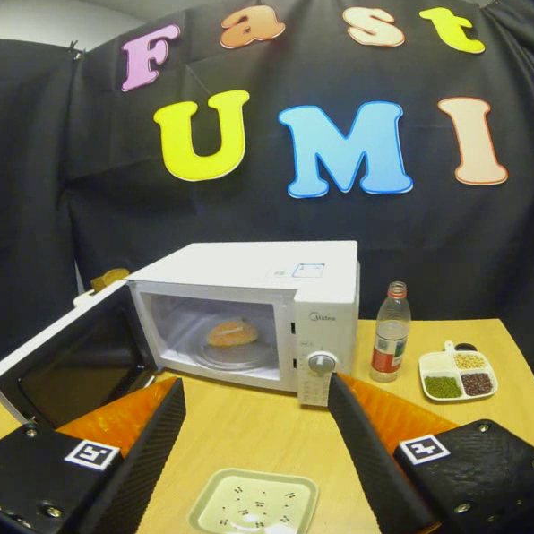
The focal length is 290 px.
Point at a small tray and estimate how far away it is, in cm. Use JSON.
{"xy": [452, 364], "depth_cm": 43.0}
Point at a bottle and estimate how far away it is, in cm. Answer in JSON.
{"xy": [391, 325], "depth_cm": 42.9}
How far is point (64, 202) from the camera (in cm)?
95.4
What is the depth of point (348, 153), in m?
0.668
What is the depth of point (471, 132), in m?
0.516
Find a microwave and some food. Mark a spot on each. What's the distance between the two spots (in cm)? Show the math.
Microwave: at (276, 288), depth ~ 39.6 cm
Food: at (233, 332), depth ~ 60.3 cm
Gap in the image plane ~ 15.3 cm
Depth gap = 60.3 - 39.6 = 20.7 cm
Total distance = sqrt(gap in the image plane**2 + depth gap**2) = sqrt(15.3**2 + 20.7**2) = 25.7 cm
